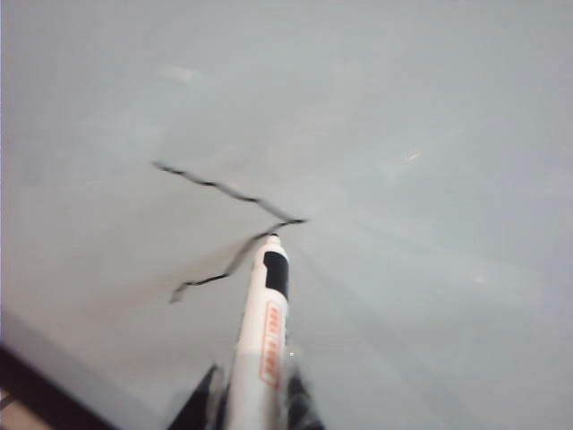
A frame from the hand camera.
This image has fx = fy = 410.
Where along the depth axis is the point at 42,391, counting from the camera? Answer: 0.460 metres.
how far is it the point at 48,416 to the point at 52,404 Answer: 0.014 metres.
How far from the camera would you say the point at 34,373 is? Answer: 0.475 metres.
